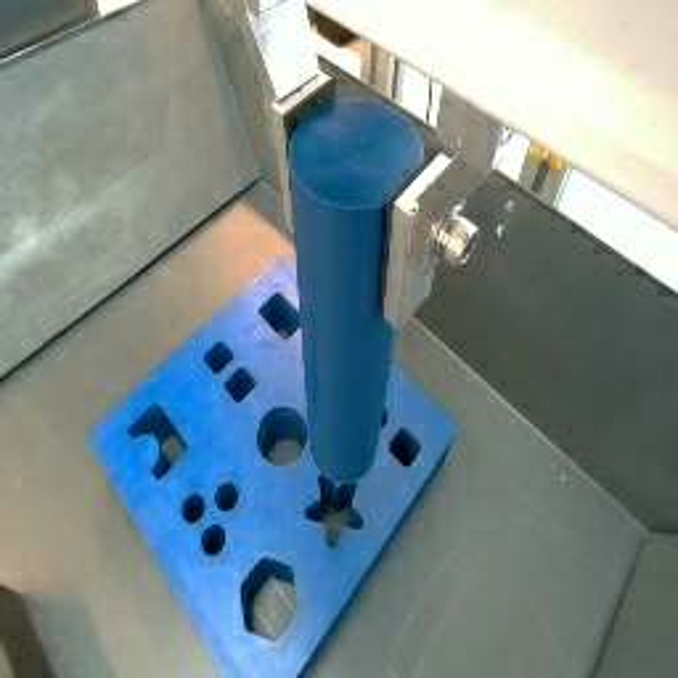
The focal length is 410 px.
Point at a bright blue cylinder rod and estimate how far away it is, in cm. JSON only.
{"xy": [350, 160], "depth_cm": 11.7}
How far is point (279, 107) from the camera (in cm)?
12.3
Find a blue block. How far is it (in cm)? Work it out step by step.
Position in the image: (186, 454)
Endpoints: (158, 369), (366, 577)
Size in the image = √((366 - 158)² + (577 - 369)²) = 294 px
Real size ≈ 23.0 cm
Depth = focal length · real size / size in the image = 410 · 23.0 / 294 = 32.1 cm
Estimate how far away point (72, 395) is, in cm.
42.6
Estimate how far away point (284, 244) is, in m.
0.53
